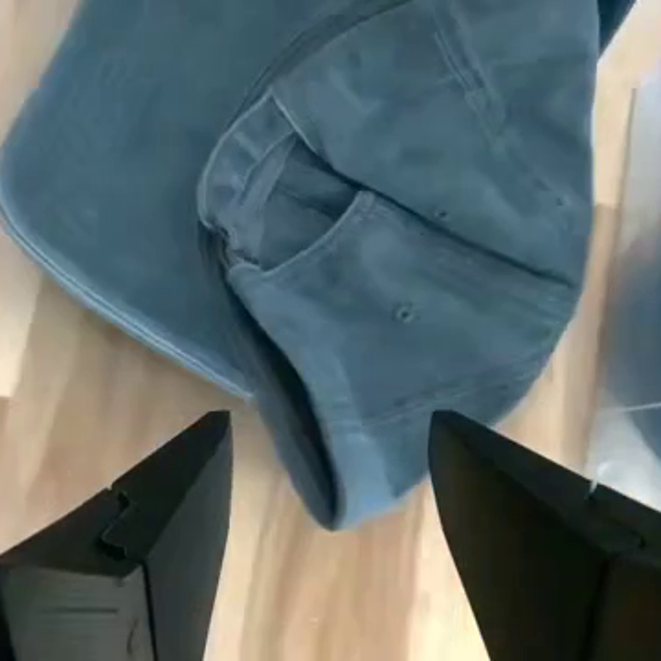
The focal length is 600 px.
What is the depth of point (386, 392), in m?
0.236
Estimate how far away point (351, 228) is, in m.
0.235
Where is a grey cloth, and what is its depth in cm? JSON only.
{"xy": [360, 292], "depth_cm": 23.5}
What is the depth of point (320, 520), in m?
0.188
